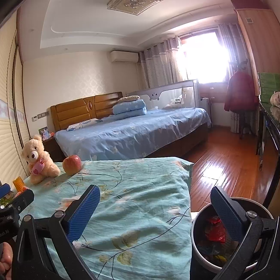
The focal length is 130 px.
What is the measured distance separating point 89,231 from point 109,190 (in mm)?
160

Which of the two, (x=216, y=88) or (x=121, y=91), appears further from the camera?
(x=121, y=91)

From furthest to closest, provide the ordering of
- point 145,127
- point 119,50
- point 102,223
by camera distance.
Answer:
point 119,50 > point 145,127 > point 102,223

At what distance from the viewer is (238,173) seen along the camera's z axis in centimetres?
98.4

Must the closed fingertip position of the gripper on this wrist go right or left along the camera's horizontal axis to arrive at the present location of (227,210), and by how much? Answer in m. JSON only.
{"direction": "right", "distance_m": 0.045}

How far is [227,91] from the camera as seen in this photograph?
182.2cm

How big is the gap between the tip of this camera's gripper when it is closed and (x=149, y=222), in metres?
0.162

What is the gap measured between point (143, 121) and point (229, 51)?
215.1 cm

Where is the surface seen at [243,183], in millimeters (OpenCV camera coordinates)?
(862, 363, 825)

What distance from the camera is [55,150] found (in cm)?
203.0

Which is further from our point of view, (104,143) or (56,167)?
(104,143)

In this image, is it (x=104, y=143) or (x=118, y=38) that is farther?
(x=118, y=38)

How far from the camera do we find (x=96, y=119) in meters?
2.478

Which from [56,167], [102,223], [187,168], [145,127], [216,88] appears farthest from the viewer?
[216,88]

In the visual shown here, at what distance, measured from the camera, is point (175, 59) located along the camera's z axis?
250.6cm

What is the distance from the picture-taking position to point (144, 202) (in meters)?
0.296

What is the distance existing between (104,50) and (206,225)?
12.142ft

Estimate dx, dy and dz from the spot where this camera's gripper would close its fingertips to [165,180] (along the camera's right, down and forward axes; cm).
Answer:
(5.8, 7.4, 24.2)

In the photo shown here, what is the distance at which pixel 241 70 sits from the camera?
1.506 metres

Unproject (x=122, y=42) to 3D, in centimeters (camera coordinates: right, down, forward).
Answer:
(-50.2, -245.4, 266.8)

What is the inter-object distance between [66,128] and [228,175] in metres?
2.566

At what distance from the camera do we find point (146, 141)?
3.358 ft

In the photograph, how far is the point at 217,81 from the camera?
2.118 metres

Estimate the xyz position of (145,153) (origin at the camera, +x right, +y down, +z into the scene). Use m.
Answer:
(0.040, 0.103, 1.015)

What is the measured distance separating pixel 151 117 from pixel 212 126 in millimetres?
1587

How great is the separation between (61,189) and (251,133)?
2646mm

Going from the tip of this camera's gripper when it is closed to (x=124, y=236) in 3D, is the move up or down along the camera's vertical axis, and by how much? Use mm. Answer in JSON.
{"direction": "down", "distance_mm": 138}
